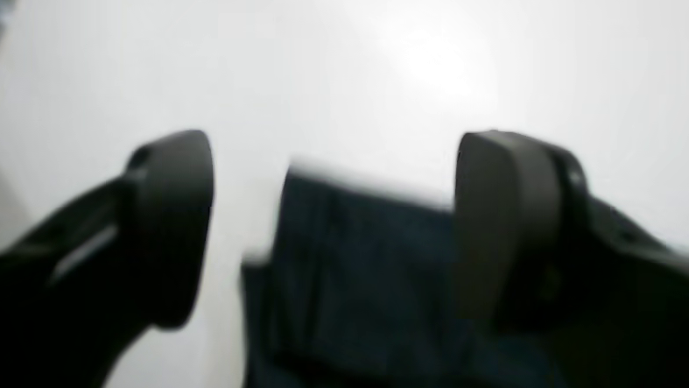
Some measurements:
1. Tell me if the t-shirt at (366, 282) is beyond 22 inches from the camera.
No
2. Tell me if the spot at (593, 166) is beyond 20 inches from the camera.
No
3. Tell me if the spot at (371, 22) is beyond 20 inches from the camera.
No
4. Tell me if the spot at (163, 26) is beyond 5 inches from the camera.
Yes
5. Tell me if the spot at (250, 120) is beyond 5 inches from the camera.
Yes
6. Tell me if the spot at (628, 72) is beyond 4.6 inches from the camera.
Yes
7. depth of the spot at (193, 343)
9.3 inches
